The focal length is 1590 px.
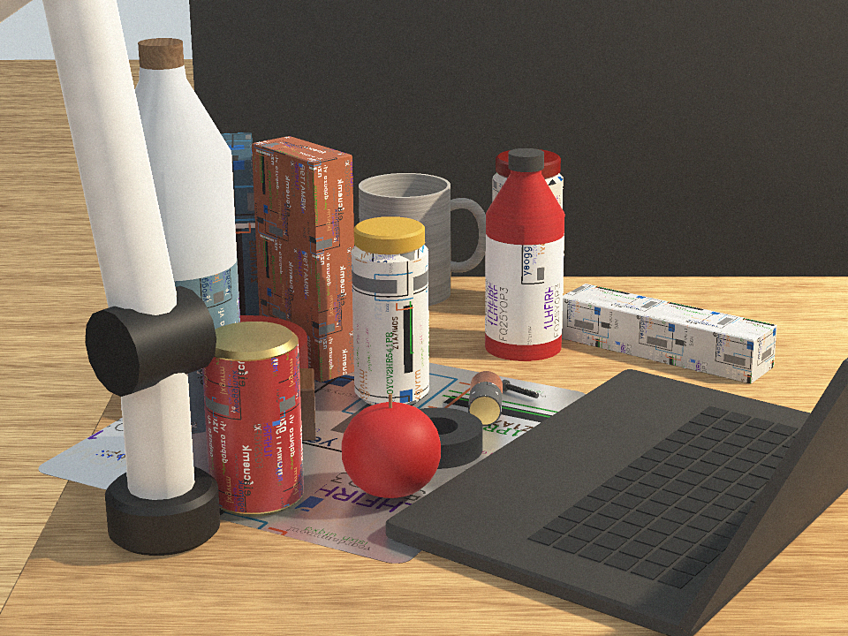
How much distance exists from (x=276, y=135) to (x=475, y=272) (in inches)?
10.93

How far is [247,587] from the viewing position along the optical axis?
1003 mm

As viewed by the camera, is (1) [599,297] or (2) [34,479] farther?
(2) [34,479]

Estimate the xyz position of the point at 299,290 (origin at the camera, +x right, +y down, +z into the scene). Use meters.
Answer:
(-0.102, -0.023, 1.308)

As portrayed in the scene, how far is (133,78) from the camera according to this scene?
17.964ft

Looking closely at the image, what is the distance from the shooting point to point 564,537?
1.037 meters

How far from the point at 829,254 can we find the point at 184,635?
1.099 m

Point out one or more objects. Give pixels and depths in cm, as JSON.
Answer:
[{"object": "bottle", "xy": [524, 264], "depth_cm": 132.9}]

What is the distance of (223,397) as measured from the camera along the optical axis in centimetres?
106.2

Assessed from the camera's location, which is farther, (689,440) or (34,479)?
(34,479)

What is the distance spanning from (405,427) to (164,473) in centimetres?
16.7

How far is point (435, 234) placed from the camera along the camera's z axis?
147.2 centimetres

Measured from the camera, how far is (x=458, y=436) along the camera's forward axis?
116.9 cm

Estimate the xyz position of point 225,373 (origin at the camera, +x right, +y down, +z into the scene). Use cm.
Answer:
(-13.2, 3.7, 105.5)

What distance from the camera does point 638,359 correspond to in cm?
136.2

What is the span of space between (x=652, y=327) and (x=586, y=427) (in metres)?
0.180

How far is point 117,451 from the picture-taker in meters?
1.193

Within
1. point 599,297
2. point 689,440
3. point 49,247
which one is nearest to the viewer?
point 689,440
